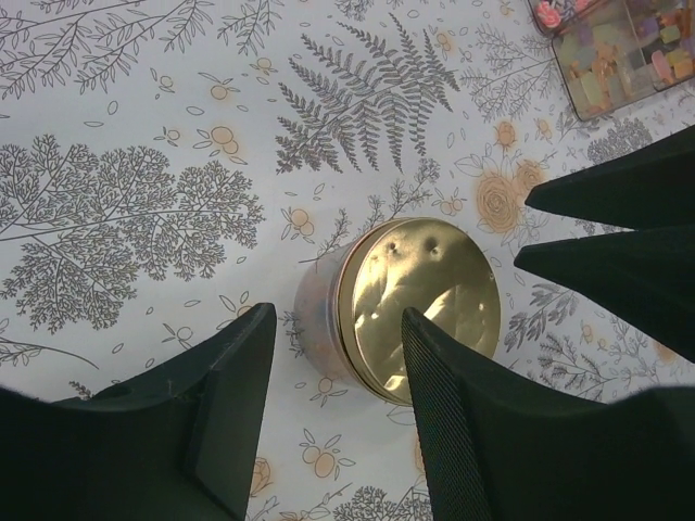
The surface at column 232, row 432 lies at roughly 0.095 m from the camera.
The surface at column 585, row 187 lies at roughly 0.175 m from the camera.
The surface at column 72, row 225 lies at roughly 0.191 m from the camera.
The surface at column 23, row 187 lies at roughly 0.185 m from the camera.
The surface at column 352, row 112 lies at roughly 0.263 m from the camera.
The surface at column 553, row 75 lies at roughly 0.353 m from the camera.
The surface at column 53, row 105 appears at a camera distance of 0.194 m.
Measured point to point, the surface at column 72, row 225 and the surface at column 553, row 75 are 0.369 m apart.
